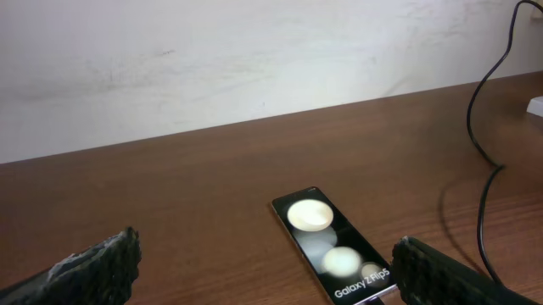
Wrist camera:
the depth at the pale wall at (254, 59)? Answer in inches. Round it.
Around 22 in.

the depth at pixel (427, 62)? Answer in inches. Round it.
Around 26 in.

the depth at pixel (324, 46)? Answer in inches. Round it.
Around 23 in.

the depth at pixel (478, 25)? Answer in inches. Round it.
Around 26 in.

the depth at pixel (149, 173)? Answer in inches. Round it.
Around 19 in.

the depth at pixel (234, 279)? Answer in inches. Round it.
Around 11 in.

